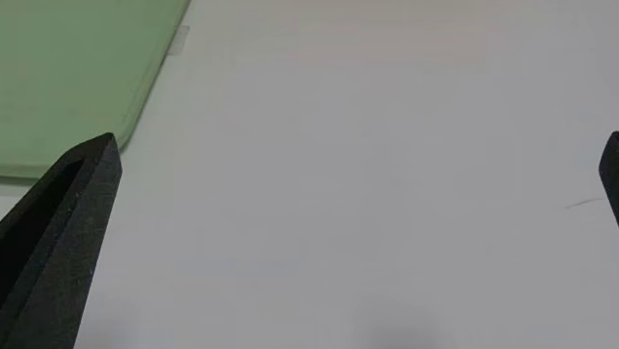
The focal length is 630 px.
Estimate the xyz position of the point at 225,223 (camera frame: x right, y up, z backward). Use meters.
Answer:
(-0.033, -0.020, -0.250)

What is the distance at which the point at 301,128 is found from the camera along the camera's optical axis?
29.9cm

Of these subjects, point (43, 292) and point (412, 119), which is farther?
point (412, 119)

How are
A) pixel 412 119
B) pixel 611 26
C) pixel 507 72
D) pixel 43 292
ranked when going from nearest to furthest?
pixel 43 292, pixel 412 119, pixel 507 72, pixel 611 26

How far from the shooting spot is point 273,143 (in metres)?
0.289

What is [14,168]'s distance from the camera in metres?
0.259

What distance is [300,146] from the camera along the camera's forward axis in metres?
0.288

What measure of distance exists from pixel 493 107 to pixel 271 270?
0.153 m

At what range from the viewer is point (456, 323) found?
0.726 ft

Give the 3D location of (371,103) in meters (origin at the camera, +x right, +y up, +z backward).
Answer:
(0.031, 0.035, -0.315)

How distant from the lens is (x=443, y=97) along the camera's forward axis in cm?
32.3

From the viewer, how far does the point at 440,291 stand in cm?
23.1

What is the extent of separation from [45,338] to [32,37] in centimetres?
29.8

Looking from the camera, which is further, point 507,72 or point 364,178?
point 507,72

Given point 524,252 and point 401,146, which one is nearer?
point 524,252

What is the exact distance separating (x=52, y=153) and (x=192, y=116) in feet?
0.214

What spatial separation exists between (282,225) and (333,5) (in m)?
0.187

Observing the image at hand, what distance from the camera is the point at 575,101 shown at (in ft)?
1.070

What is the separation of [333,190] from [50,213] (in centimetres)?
18.1

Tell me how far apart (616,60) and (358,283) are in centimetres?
22.7

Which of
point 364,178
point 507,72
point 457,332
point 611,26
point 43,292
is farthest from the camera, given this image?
point 611,26

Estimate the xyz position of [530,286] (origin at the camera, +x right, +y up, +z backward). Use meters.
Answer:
(0.083, -0.042, -0.236)

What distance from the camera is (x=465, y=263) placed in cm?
24.2
